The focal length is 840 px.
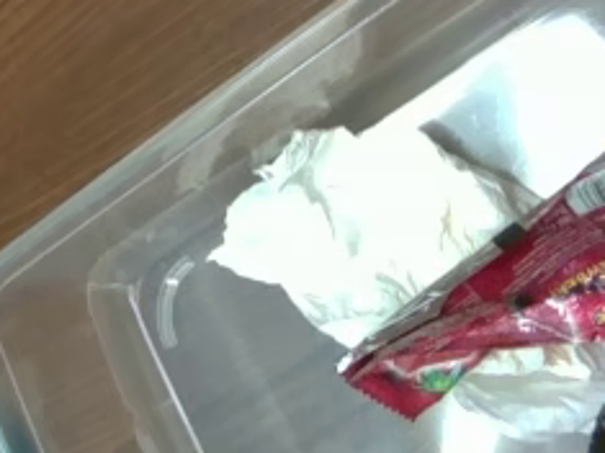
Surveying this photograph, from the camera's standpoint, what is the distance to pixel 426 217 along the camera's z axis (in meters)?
0.295

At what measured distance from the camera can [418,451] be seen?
336 mm

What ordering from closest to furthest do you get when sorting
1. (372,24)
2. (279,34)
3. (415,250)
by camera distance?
(372,24) < (415,250) < (279,34)

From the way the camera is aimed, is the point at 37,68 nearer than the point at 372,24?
No

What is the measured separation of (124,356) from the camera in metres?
0.381

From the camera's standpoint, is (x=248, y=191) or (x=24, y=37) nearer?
(x=248, y=191)

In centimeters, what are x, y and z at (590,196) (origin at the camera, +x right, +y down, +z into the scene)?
(8.9, -1.0, 27.6)

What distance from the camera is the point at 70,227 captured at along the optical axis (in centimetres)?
27.0

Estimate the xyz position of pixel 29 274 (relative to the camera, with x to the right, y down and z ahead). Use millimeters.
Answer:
(-97, 17, 289)

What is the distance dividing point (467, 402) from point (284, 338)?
8.6 centimetres

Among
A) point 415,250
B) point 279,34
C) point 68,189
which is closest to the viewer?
point 415,250

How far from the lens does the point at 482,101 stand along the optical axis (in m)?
0.321

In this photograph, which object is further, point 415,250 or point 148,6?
point 148,6

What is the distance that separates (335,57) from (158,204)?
0.093 metres

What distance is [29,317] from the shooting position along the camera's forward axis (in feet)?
1.035

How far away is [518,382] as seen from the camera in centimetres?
28.6

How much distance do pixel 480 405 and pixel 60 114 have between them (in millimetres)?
233

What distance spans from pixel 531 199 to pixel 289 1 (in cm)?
12.8

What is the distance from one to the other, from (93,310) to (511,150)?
197mm

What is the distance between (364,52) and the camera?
0.910ft

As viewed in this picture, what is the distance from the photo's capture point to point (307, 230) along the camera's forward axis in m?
0.309

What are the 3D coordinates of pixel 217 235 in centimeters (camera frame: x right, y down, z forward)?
(-3.7, 0.4, 36.0)

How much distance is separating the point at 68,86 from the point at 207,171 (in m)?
0.125
